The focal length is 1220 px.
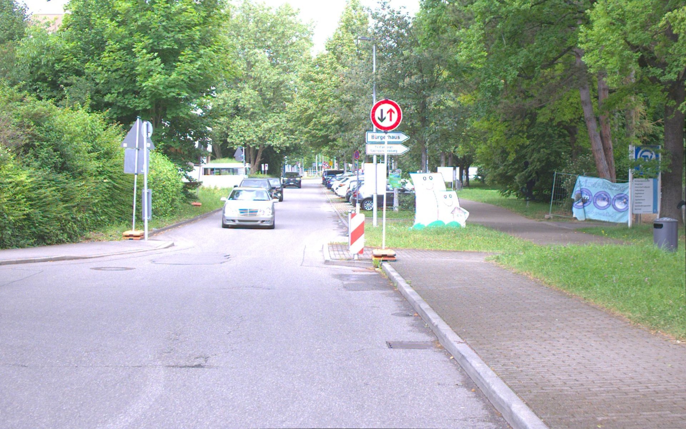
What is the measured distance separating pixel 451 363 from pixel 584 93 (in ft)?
146

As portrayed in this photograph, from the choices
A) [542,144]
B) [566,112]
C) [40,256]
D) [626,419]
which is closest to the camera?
[626,419]

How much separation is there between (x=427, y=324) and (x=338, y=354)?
2622 millimetres

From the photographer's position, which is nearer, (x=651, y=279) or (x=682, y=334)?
(x=682, y=334)

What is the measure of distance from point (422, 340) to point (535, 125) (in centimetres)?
4639

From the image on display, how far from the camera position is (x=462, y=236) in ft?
108

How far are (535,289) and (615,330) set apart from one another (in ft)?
14.8

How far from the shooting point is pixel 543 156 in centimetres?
6025

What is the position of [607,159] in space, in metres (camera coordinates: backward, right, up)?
(-51.75, 11.29, 2.13)

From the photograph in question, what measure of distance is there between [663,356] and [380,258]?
1451 centimetres

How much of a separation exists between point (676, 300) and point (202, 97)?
109 feet

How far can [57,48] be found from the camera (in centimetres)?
4708

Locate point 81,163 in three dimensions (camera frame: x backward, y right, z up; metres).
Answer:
(-28.01, -5.93, 1.05)

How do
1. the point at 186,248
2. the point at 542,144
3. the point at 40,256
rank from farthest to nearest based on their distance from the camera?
the point at 542,144 > the point at 186,248 > the point at 40,256

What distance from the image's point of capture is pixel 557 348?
10.8 metres

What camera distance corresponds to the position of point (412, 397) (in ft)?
29.4

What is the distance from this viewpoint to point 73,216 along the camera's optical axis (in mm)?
27593

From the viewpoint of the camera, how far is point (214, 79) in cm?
4541

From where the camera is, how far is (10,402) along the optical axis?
8.60 m

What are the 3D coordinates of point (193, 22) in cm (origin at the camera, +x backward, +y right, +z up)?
(-4403, -528, 670)

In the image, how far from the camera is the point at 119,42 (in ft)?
150

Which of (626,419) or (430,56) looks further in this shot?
(430,56)

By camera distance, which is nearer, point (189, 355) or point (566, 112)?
point (189, 355)
